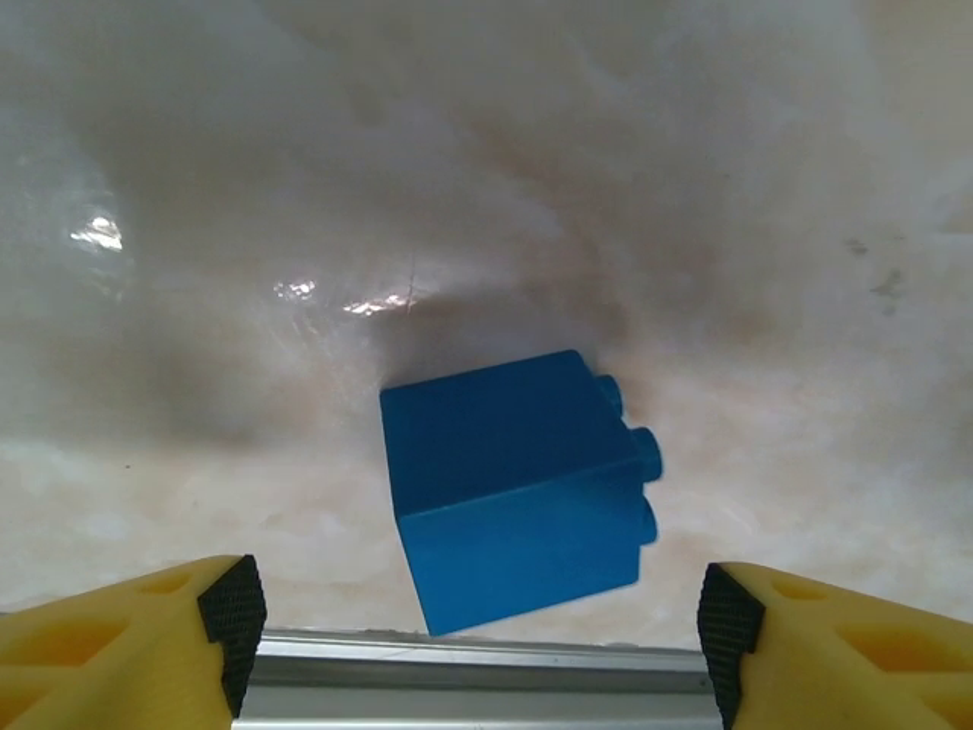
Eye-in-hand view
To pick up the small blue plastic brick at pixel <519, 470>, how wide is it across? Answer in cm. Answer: It measures about 4.3 cm.
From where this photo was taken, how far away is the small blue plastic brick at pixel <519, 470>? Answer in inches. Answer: About 3.6 in.
